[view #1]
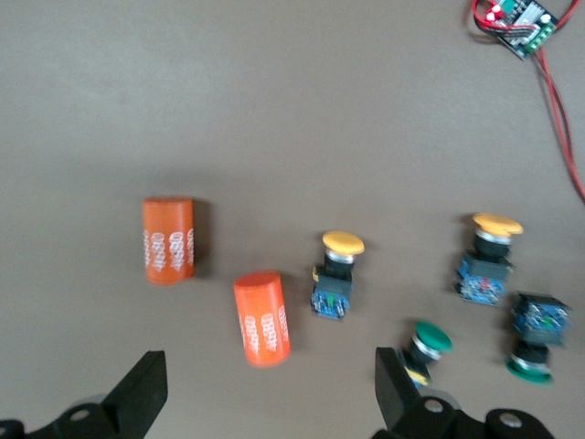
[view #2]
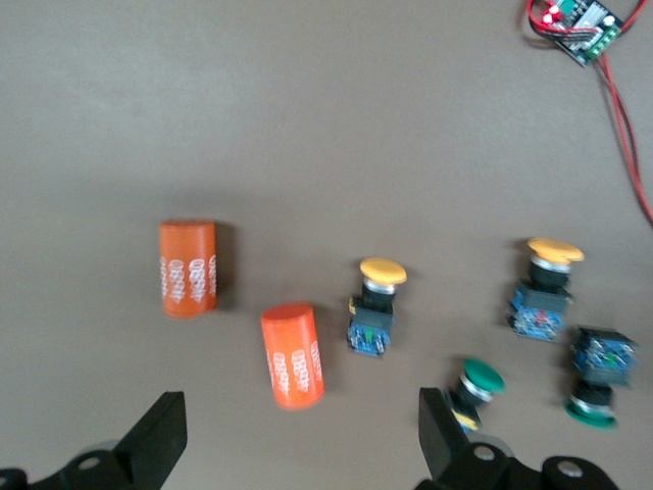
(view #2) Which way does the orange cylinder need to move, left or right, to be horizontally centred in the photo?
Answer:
right
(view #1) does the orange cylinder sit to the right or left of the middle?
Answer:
left
